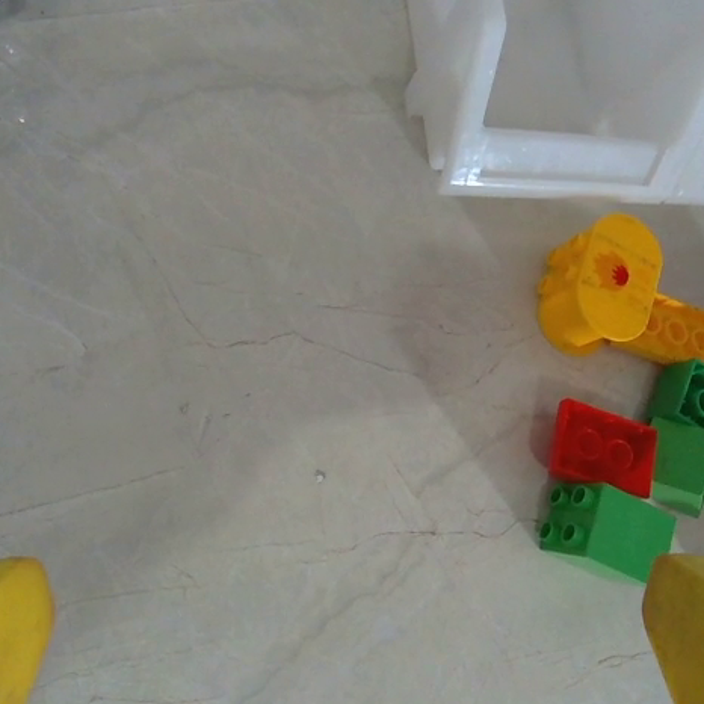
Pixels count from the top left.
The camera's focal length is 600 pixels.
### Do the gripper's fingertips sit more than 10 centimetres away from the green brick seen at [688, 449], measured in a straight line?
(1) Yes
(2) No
(1)

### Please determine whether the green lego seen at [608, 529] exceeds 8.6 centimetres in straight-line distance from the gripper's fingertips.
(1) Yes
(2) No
(1)

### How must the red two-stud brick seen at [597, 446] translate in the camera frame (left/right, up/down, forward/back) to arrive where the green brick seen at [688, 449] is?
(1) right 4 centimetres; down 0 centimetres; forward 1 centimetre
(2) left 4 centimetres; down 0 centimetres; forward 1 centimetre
(1)

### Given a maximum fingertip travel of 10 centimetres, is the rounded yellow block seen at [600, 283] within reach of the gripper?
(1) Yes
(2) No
(2)

